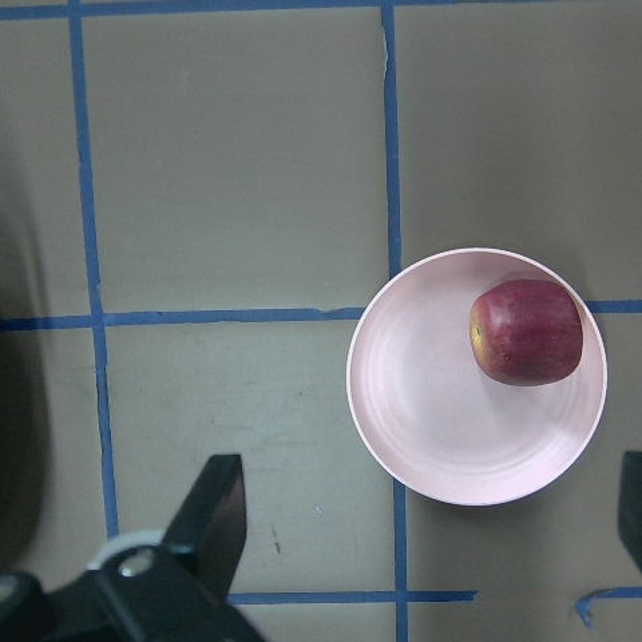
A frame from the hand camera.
Q1. Suppose the picture is shown in a mirror. Does the apple then appear on the left?
A1. Yes.

Q2. Measuring the gap starting at the gripper and ending at the apple, which direction would the ruler point, from the camera's view, left or right?
A2. Right.

